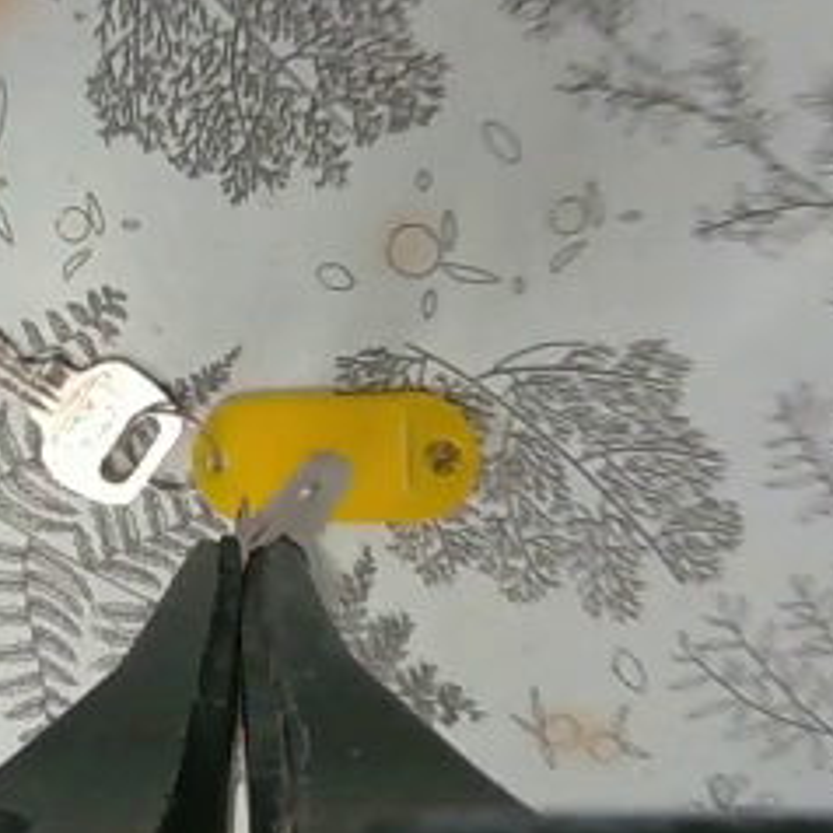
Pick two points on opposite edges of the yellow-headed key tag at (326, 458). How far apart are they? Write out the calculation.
Actual size ≈ 4.9 cm
Edge pixels: (194, 458), (477, 458)
Apparent size = 477 − 194 = 283 px
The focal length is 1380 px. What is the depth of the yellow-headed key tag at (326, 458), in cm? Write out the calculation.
Depth = focal length × actual size ÷ apparent size = 1380 × 4.9 ÷ 283 = 23.9 cm
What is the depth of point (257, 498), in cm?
24.2
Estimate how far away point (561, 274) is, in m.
0.227
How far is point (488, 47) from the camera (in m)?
0.216
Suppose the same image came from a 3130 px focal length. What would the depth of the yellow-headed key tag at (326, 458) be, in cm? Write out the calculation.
Depth = focal length × actual size ÷ apparent size = 3130 × 4.9 ÷ 283 = 54.2 cm
